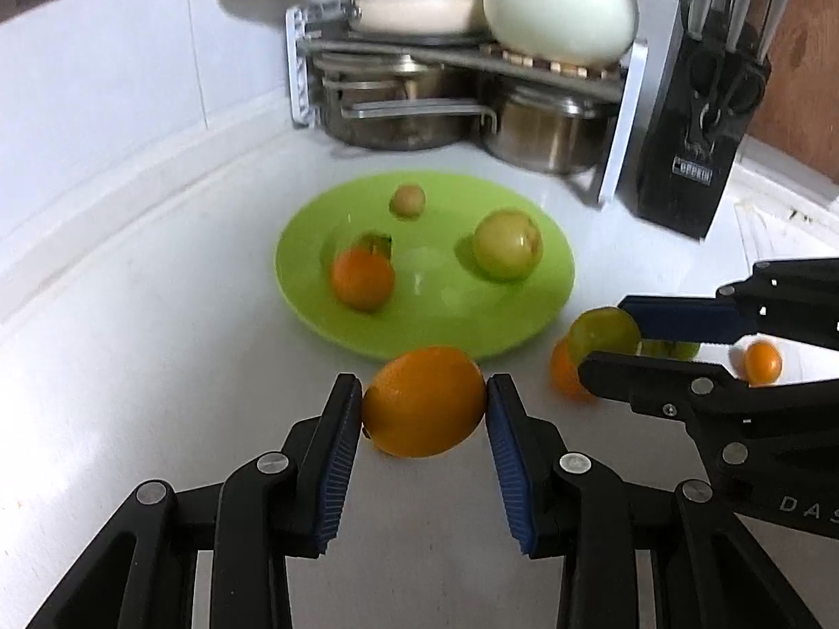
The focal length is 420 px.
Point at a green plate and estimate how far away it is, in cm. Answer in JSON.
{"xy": [503, 324], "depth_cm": 25.6}
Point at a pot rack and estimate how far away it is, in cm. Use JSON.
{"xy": [461, 56], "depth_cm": 35.8}
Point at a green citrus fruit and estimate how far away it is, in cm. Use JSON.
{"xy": [602, 331], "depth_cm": 14.5}
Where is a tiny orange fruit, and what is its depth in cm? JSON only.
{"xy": [763, 362], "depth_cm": 21.8}
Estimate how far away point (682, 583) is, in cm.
4.7
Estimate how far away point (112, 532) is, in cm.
5.0
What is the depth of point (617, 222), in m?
0.378
